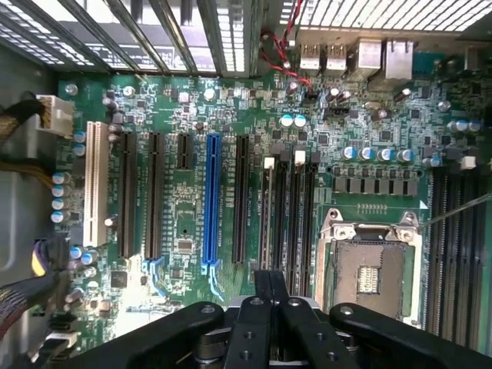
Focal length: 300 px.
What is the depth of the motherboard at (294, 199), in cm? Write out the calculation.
Real size ≈ 27.4 cm
Edge pixels: (53, 213), (435, 191)
Apparent size = sqrt((435 - 53)^2 + (213 - 191)^2) = 383 px
Distance = focal length * real size / apparent size = 300 * 27.4 / 383 = 21.5 cm
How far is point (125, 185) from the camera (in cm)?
21.3
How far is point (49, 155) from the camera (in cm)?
21.6
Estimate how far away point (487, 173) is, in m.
0.209
